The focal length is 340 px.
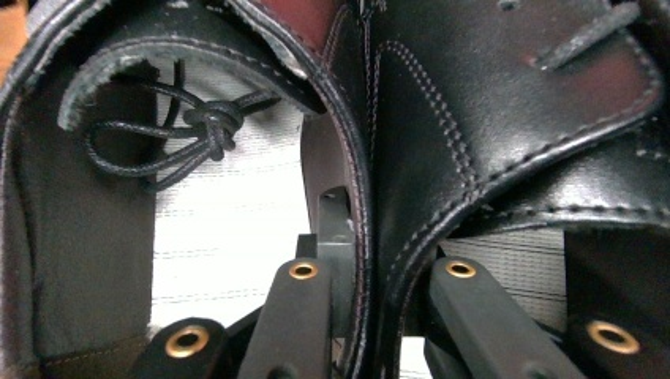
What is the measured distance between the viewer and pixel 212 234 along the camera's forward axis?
233 mm

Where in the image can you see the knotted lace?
[210, 119]
